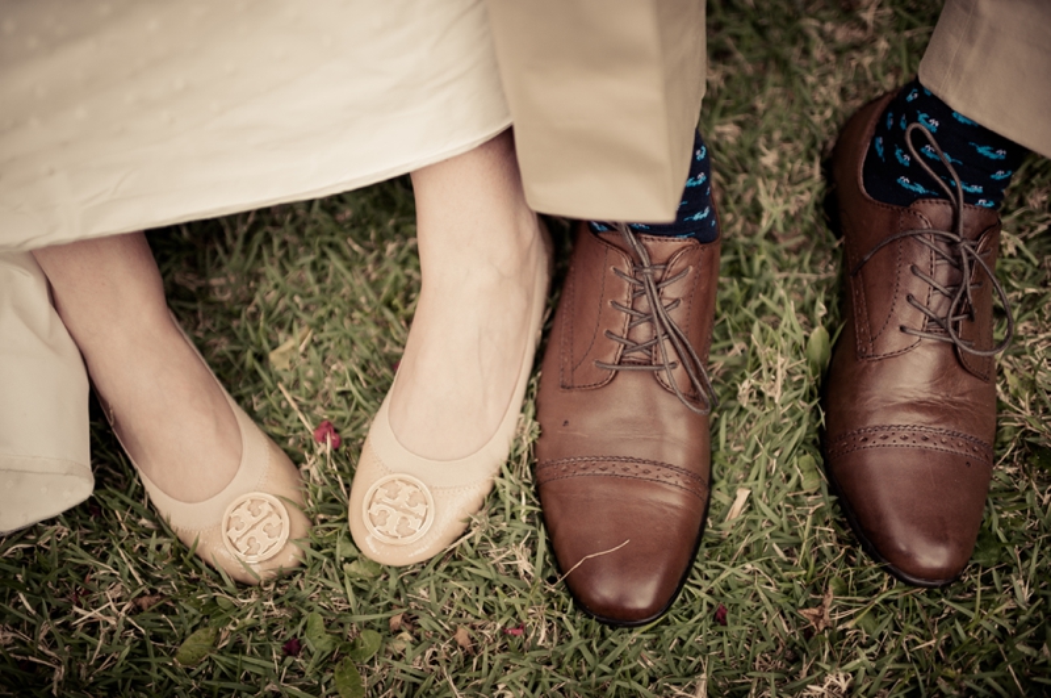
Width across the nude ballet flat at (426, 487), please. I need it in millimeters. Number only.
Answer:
79
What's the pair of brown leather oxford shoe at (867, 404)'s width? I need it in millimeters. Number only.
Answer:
281
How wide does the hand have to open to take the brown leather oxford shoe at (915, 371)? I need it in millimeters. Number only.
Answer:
98
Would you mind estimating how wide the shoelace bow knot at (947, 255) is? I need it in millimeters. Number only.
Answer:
76
